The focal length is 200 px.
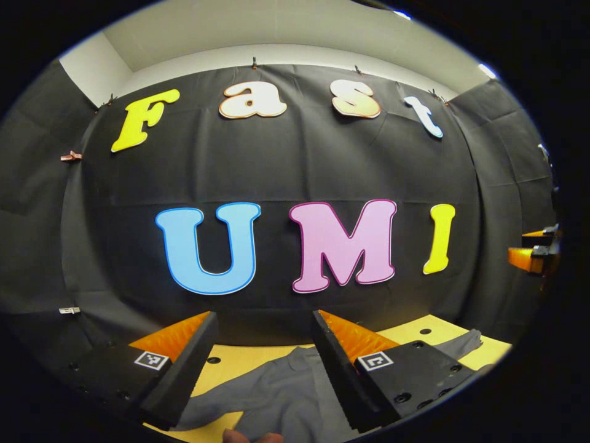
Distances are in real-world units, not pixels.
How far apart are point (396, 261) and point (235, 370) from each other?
699 mm

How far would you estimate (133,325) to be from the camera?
1.560ft

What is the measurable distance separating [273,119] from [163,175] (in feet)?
1.372

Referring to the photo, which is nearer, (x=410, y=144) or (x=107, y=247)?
(x=107, y=247)

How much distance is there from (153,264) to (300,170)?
584 mm

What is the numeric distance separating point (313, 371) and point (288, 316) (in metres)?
0.241

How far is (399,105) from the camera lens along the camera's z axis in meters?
0.646

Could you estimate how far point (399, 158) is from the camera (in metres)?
0.614

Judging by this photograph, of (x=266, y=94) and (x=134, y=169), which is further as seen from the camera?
(x=266, y=94)

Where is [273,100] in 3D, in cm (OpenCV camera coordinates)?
(-5.8, -49.2, 57.9)

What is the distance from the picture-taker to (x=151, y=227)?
501 millimetres

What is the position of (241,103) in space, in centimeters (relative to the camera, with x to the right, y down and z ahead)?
(-16.7, -47.8, 55.9)

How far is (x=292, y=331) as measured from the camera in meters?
0.612

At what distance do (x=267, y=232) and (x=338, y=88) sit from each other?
71.2cm

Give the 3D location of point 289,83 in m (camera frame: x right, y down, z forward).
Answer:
(0.007, -0.613, 0.593)

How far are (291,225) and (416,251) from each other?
48.3cm

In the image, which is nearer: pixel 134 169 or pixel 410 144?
pixel 134 169

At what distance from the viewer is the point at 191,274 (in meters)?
0.523

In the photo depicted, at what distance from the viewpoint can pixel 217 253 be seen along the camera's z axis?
540mm

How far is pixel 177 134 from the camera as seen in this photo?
517 millimetres

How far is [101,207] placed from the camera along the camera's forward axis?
0.456 metres
